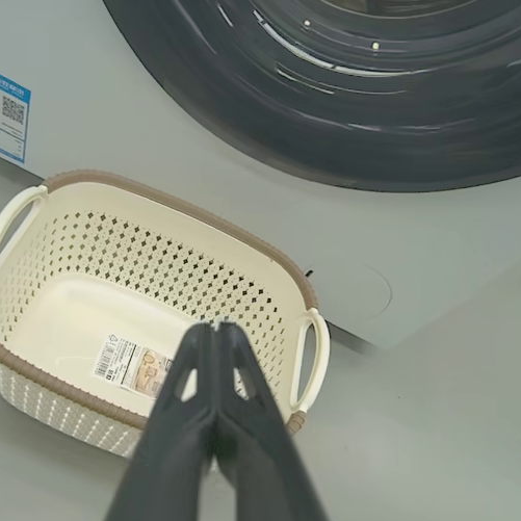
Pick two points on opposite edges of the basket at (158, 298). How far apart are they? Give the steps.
Physical size ≈ 24.0 cm
Edge pixels: (96, 445), (197, 209)
Size in pixels = √((197 − 96)² + (445 − 209)²) = 257 px
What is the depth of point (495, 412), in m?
0.704
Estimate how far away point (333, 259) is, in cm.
56.7
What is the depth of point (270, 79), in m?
0.404
